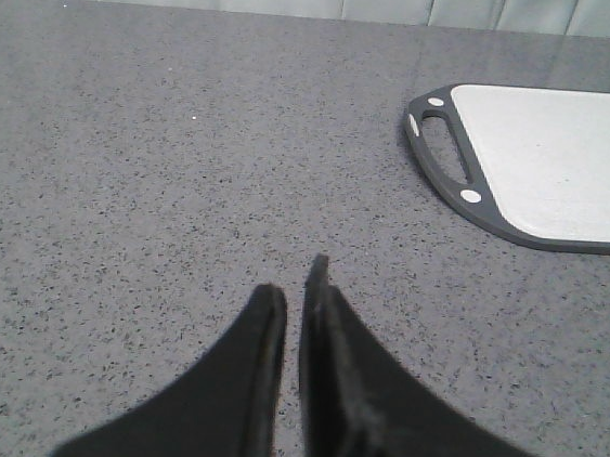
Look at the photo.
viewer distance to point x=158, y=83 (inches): 20.5
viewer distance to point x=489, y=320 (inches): 12.7
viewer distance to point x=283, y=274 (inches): 13.4
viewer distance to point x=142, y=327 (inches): 11.8
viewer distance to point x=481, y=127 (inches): 19.1
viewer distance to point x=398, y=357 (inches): 11.7
